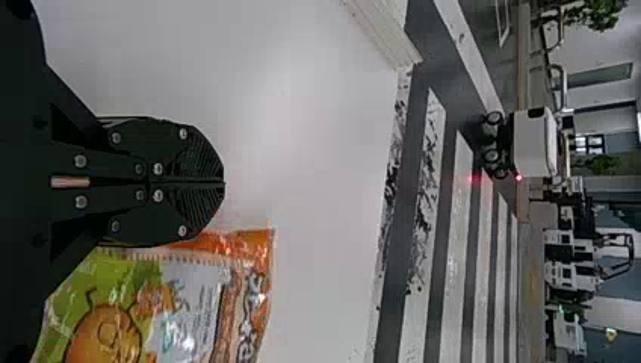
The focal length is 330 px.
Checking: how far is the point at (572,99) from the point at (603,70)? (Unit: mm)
Approximately 1564 mm.
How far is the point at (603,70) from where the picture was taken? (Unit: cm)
Approximately 1086.6 cm.
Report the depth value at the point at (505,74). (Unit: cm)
Approximately 538.8 cm.
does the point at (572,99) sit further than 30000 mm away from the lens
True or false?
False.
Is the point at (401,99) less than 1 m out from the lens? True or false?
False.
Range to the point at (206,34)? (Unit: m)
Approximately 0.276 m.
